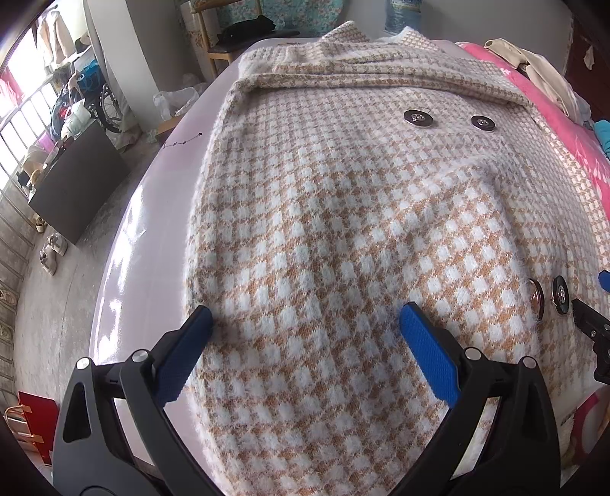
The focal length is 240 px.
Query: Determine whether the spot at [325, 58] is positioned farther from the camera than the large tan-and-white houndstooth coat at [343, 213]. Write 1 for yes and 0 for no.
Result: 1
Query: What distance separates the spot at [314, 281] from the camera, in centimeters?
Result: 10.8 centimeters
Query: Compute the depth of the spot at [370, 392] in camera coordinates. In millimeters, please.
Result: 84 millimeters
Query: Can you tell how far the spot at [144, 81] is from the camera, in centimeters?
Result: 87.9 centimeters
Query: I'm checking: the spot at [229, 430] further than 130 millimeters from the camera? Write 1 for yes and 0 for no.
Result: 0
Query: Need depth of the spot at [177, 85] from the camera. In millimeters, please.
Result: 1074 millimeters
